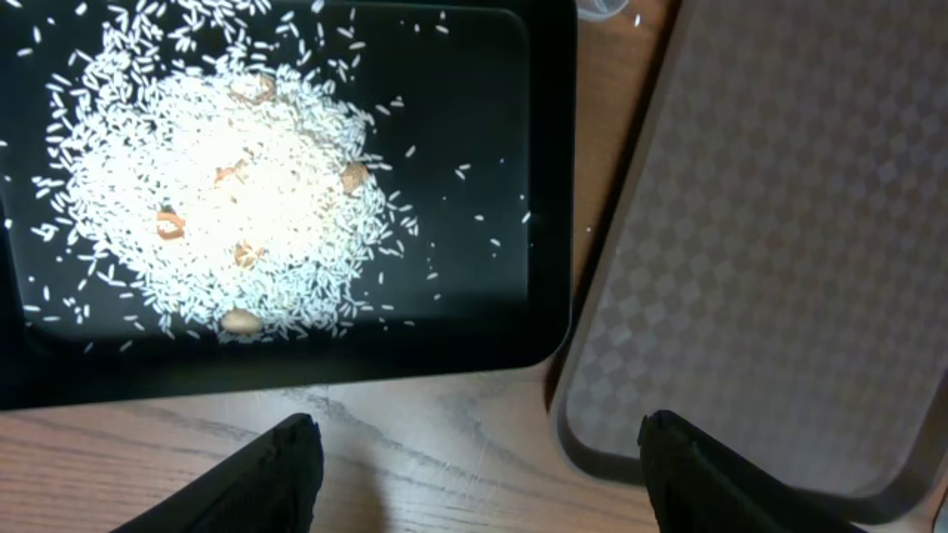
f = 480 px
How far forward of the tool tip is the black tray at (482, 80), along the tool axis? 19.1 cm along the approach axis.
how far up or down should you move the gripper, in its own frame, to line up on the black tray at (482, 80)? It's 5.0 cm up in the gripper's frame.
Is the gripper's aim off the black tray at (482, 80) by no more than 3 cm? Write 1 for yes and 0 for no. 0
